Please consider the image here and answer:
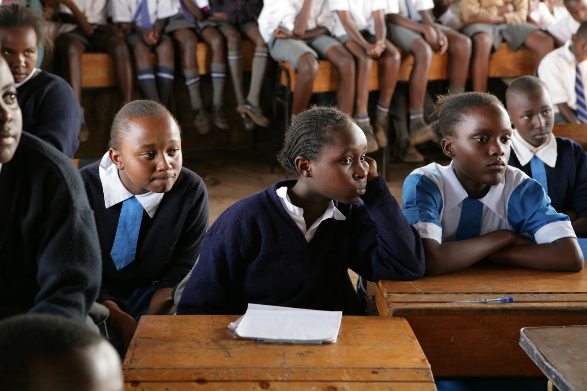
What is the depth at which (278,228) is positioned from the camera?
4.98ft

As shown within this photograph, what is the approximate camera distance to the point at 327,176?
154cm

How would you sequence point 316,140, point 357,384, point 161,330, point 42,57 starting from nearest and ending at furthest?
point 357,384 < point 161,330 < point 316,140 < point 42,57

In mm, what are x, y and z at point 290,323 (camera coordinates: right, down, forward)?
(-7, 264, 1246)

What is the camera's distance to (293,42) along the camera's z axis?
157 inches

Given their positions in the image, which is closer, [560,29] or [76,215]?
[76,215]

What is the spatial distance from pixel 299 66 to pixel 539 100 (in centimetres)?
189

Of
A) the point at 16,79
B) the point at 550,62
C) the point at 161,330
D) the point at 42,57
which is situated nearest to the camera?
the point at 161,330

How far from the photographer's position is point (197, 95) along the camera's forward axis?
440cm

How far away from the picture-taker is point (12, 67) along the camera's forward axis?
86.4 inches

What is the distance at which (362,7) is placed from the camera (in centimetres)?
420

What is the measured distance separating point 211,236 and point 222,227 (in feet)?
0.13

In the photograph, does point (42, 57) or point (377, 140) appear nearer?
point (42, 57)

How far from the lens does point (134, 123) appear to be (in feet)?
5.73

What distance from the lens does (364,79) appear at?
4.04 meters

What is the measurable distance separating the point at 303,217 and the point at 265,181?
2713 millimetres

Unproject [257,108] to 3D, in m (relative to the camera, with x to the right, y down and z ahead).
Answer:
(-0.26, -0.63, 4.36)

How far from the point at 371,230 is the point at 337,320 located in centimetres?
41

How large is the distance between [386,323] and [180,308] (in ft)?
1.75

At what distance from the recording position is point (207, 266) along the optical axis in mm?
1500

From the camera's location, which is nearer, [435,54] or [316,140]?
[316,140]

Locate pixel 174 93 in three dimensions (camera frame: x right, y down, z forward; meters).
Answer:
(-0.93, -0.80, 4.73)

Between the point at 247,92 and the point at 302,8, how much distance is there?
42.3 inches
